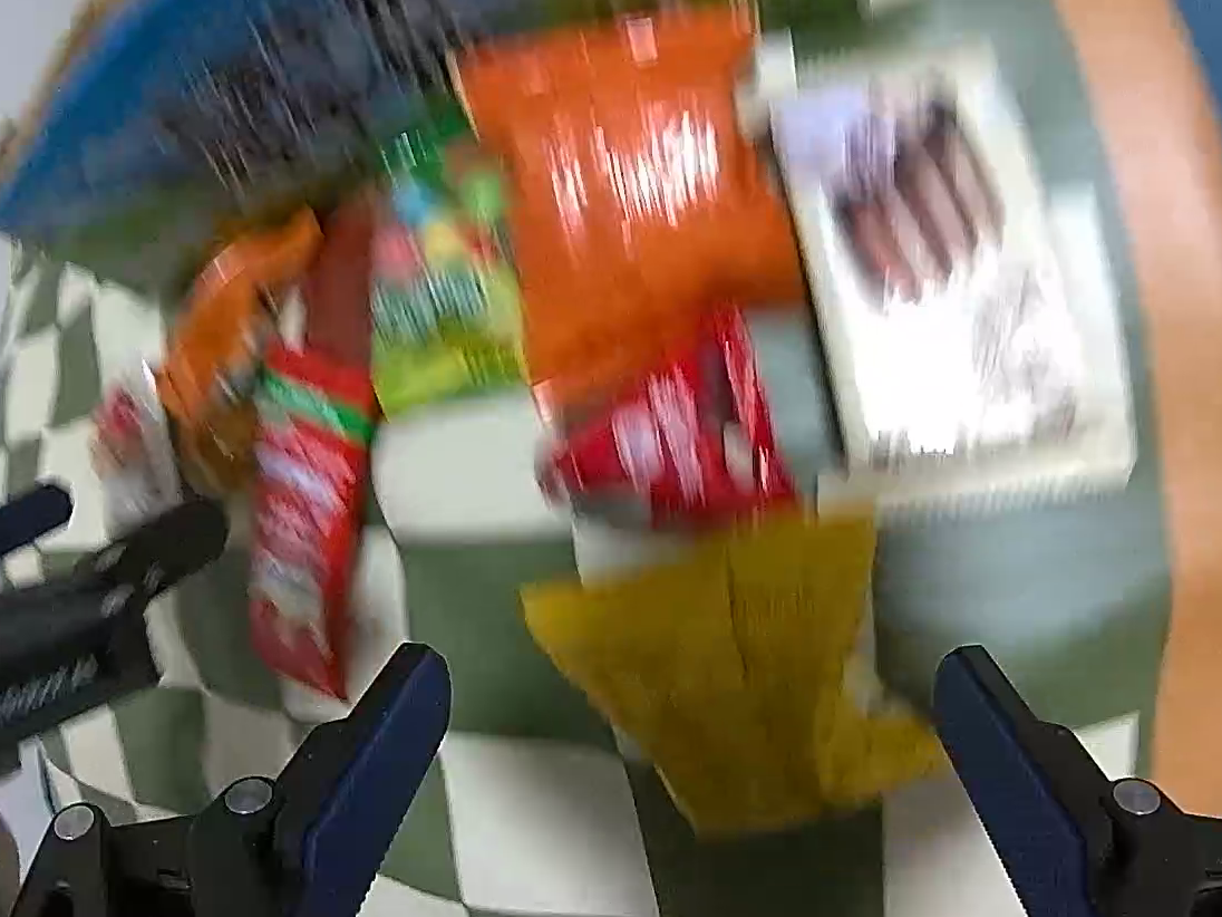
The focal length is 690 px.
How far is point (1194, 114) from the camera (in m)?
0.138
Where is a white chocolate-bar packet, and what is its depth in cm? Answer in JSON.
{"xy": [952, 267], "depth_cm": 16.1}
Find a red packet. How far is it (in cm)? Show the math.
Position in the image: (673, 434)
Edge pixels: (542, 474), (767, 405)
Apparent span = sqrt((767 - 542)^2 + (474 - 405)^2) = 235 px
True span ≈ 6.5 cm
Depth = focal length * true span / apparent span = 690 * 6.5 / 235 = 19.1 cm
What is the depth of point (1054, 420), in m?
0.155
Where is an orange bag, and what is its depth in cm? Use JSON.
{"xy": [640, 189], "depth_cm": 18.0}
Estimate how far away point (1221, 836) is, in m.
0.055
